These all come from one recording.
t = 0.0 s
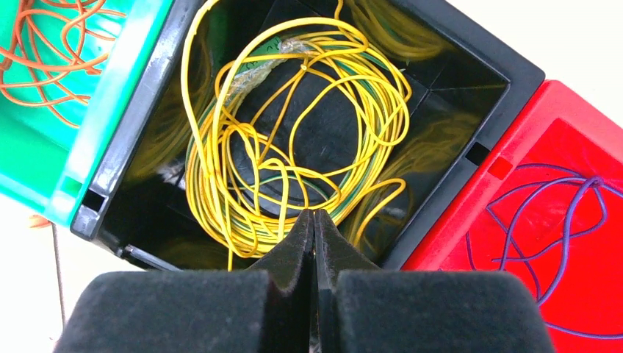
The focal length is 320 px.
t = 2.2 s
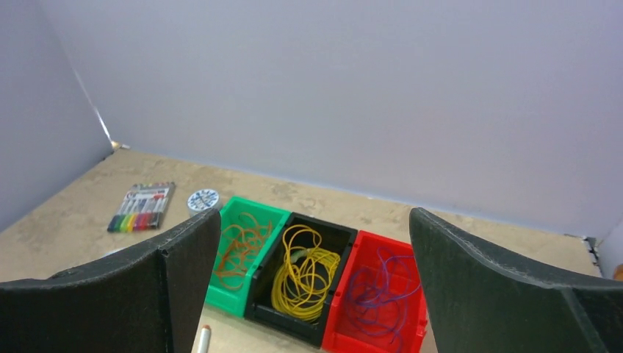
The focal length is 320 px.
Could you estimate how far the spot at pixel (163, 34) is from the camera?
62.1 cm
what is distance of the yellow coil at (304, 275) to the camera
51.0 cm
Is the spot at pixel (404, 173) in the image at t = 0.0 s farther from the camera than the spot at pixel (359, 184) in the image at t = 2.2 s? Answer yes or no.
no
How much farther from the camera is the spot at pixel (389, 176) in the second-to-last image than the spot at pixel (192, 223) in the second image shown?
4.9 cm
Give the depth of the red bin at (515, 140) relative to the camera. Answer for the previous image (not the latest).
11.2 cm
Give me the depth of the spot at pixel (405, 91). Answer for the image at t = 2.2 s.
54.2 cm
